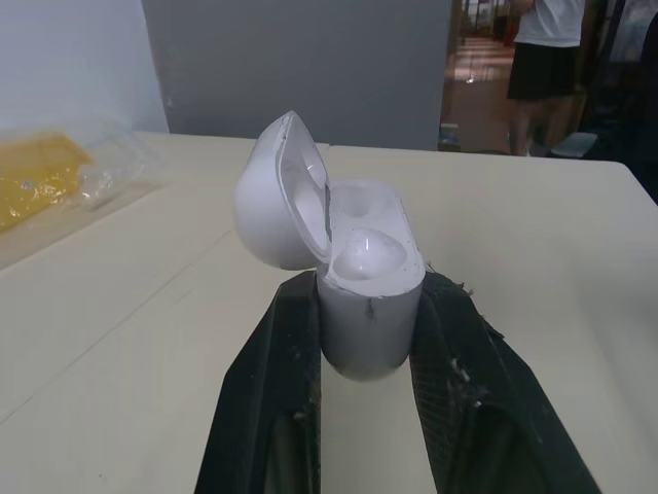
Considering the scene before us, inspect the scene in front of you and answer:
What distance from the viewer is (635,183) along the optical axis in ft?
1.447

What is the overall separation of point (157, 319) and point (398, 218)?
244 mm

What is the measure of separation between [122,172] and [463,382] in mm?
543

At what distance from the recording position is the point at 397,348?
0.080m

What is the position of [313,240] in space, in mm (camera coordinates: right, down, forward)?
(-3, -1, 79)

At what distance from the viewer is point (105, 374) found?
0.797 feet

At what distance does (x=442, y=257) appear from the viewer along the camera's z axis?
12.89 inches

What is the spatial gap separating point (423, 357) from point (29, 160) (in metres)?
0.499

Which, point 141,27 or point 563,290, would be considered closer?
point 563,290

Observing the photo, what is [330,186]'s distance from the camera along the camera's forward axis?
105 mm

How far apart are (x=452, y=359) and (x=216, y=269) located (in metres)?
0.298

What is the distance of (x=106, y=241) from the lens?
397 mm

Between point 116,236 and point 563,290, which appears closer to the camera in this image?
point 563,290

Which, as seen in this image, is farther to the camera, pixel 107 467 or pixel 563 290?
pixel 563 290

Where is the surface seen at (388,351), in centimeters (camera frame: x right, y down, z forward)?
(1.1, 2.0, 7.9)

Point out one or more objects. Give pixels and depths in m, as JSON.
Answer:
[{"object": "case", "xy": [362, 276], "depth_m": 0.076}]

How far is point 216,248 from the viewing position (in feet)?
1.216

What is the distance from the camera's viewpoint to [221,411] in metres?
0.061
